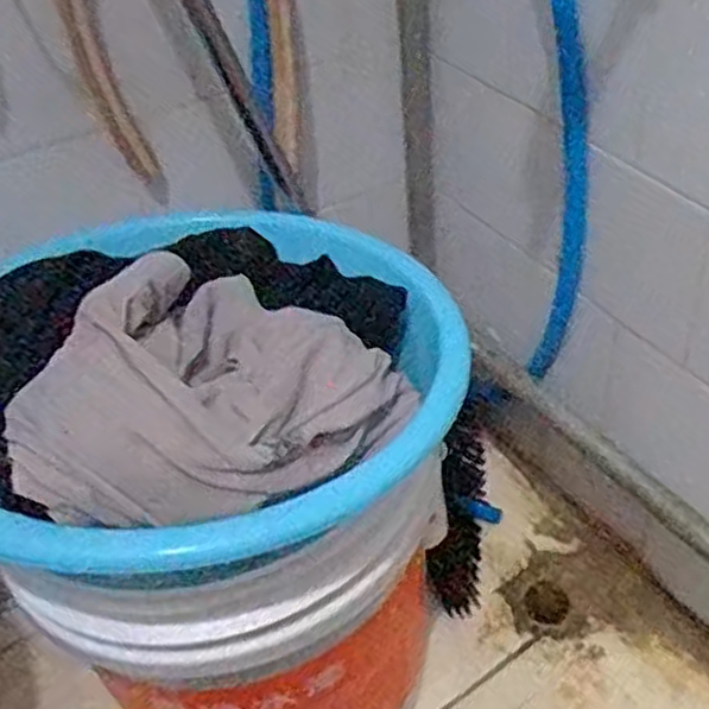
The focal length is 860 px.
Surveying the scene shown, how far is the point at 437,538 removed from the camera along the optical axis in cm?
83.8

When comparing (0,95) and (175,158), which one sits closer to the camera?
(0,95)

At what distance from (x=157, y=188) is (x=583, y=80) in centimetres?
39.7

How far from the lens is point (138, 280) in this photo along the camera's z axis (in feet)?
1.621

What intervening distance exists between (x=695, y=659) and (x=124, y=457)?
0.610m

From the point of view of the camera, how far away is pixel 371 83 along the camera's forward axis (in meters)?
0.798

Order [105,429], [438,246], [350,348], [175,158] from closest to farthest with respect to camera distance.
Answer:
[105,429], [350,348], [175,158], [438,246]

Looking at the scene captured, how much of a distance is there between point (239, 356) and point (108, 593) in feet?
0.470

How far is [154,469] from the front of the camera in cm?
43.8

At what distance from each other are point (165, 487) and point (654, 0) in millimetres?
421

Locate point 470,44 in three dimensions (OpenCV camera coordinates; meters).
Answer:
(0.104, -0.279, 0.751)

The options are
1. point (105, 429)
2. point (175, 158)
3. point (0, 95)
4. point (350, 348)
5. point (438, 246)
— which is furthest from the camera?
point (438, 246)

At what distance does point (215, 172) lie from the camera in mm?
828

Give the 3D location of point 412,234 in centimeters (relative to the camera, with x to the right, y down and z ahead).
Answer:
(6.0, -12.4, 87.8)

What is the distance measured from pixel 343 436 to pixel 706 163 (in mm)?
313

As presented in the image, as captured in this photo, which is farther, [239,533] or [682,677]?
[682,677]

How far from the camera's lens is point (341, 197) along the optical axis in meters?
0.858

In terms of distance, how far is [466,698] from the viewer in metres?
0.826

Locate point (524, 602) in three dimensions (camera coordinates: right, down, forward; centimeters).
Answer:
(17.3, 25.0, 87.9)

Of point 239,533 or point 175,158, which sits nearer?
point 239,533

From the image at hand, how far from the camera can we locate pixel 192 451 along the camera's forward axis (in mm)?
439

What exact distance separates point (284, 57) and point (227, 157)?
0.133 metres

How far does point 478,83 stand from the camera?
771 mm
